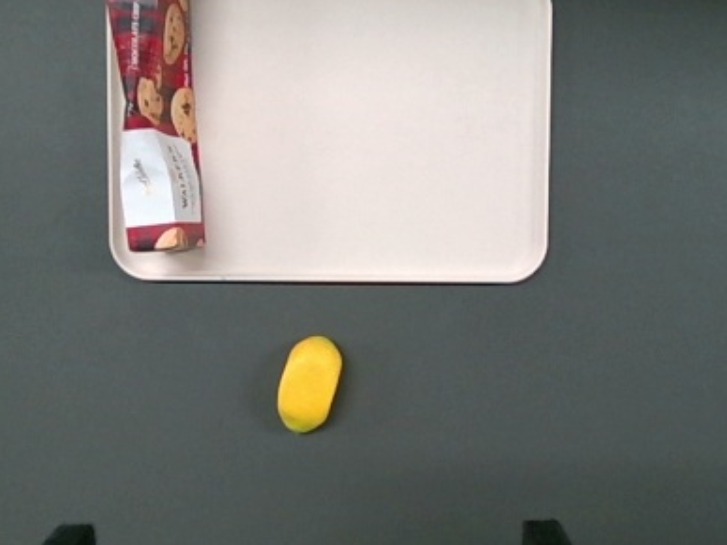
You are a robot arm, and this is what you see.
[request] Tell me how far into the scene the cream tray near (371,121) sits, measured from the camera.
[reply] ~62.9 centimetres
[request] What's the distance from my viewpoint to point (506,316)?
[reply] ~63.6 centimetres
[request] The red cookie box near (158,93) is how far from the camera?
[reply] ~56.8 centimetres
